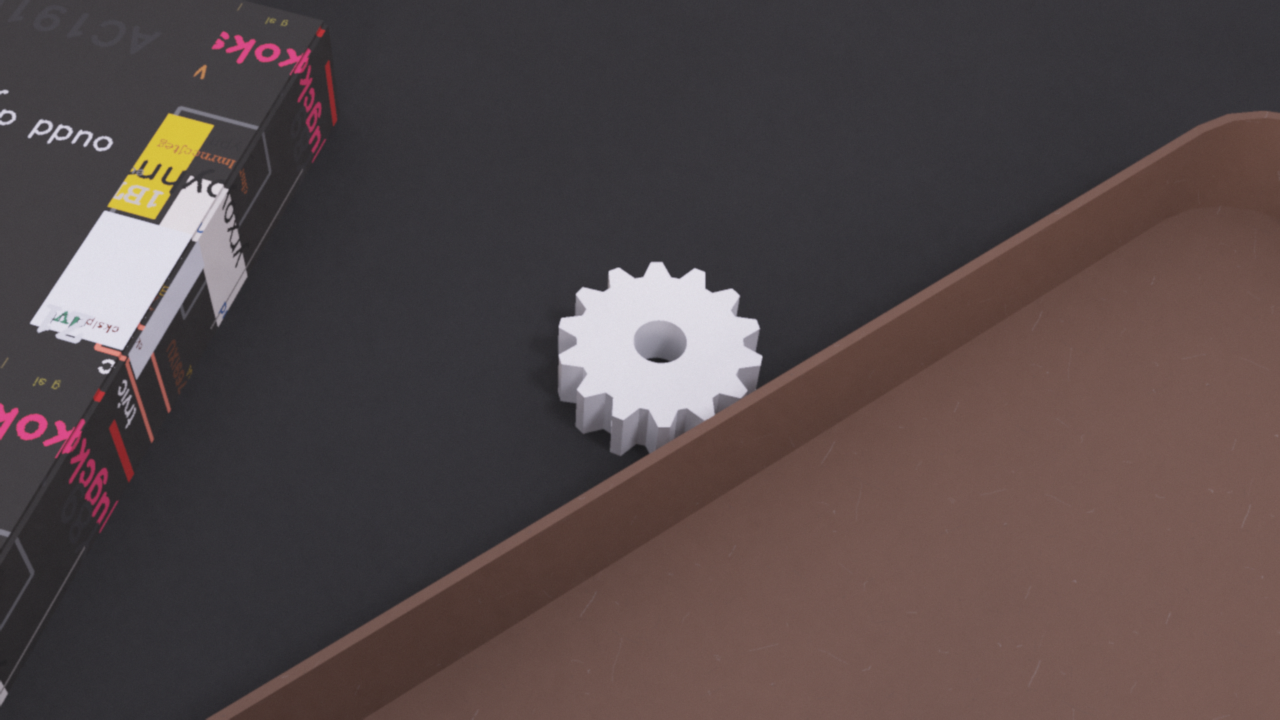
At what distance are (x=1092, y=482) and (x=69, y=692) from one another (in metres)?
0.197

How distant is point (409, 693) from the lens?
0.299m

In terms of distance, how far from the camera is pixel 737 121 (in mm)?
391

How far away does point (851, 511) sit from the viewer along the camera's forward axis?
32.7 cm

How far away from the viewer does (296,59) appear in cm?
35.6

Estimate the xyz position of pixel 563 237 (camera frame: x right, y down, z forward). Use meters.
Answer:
(-0.017, -0.027, 0.368)

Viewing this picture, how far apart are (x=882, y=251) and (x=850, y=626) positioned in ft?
0.310

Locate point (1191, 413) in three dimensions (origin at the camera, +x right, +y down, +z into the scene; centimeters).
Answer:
(11.3, 1.1, 34.5)

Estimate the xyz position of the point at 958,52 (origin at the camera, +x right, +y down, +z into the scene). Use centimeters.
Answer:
(7.7, -7.5, 40.9)

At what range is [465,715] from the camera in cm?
29.8

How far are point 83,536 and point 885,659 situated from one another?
150 millimetres

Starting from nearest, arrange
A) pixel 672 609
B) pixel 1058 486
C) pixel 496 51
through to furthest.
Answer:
1. pixel 672 609
2. pixel 1058 486
3. pixel 496 51

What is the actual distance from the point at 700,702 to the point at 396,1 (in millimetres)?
196

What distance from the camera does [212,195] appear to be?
1.090ft

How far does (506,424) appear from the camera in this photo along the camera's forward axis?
33.8 cm

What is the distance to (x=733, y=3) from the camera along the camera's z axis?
1.361 feet

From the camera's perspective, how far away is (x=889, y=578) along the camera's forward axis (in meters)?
0.318

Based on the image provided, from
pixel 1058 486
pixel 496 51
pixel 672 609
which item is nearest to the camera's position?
pixel 672 609

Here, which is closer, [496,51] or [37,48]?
[37,48]

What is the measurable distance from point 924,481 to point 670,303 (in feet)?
0.203

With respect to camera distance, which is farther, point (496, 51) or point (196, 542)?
point (496, 51)

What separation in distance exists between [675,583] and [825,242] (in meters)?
0.094

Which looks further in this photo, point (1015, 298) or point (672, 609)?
point (1015, 298)
